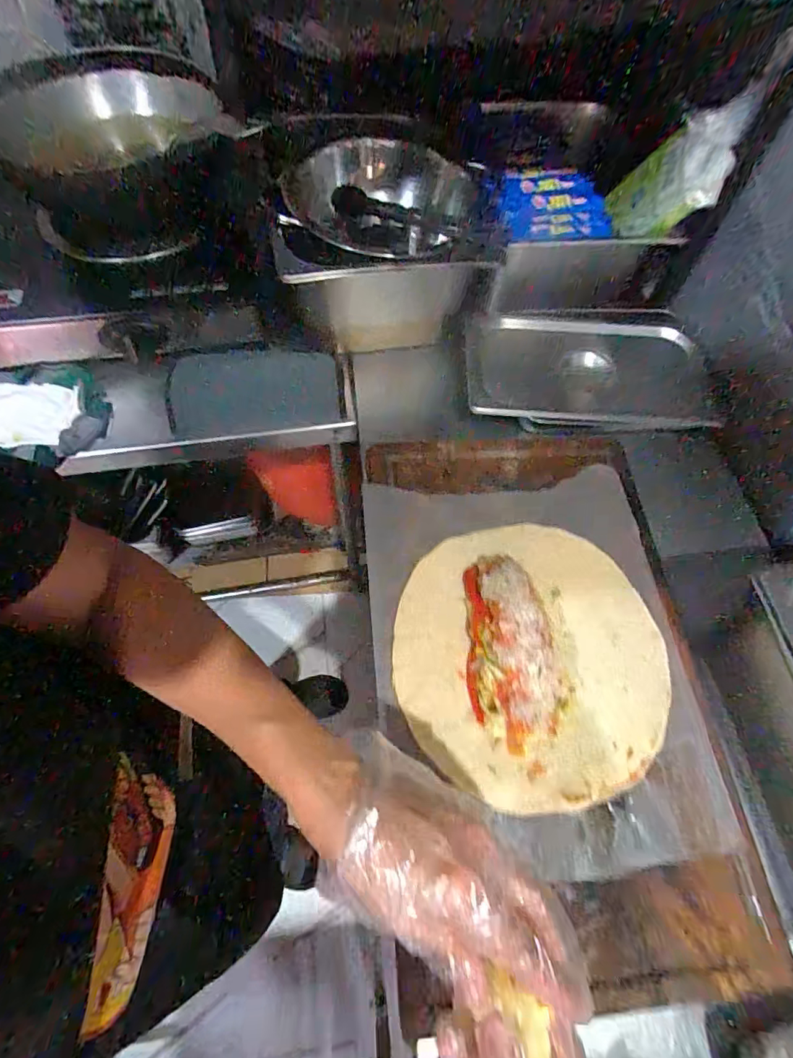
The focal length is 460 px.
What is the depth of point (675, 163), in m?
0.538
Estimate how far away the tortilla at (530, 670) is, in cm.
41.8
